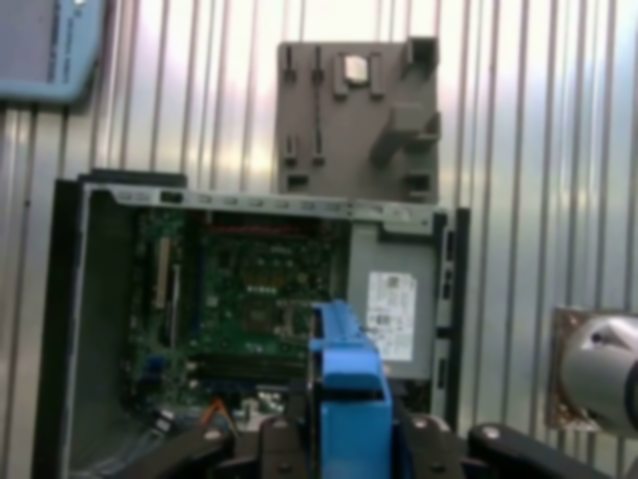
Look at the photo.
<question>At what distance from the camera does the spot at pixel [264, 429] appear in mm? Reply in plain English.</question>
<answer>It's 110 mm away.</answer>
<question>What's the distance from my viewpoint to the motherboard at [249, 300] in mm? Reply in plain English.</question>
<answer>It's roughly 491 mm from the lens.</answer>
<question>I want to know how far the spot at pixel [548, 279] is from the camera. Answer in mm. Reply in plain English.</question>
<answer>Approximately 519 mm.</answer>
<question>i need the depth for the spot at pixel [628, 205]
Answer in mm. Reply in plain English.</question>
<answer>About 524 mm.</answer>
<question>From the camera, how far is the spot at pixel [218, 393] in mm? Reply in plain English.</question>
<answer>I'd estimate 476 mm.</answer>
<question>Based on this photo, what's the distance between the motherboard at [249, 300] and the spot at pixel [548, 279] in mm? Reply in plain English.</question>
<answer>It comes to 392 mm.</answer>
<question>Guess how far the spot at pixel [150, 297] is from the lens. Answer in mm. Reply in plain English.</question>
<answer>About 484 mm.</answer>
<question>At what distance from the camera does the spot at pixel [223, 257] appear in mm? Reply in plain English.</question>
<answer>About 493 mm from the camera.</answer>
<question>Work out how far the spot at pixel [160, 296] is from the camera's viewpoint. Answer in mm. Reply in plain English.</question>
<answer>About 477 mm.</answer>
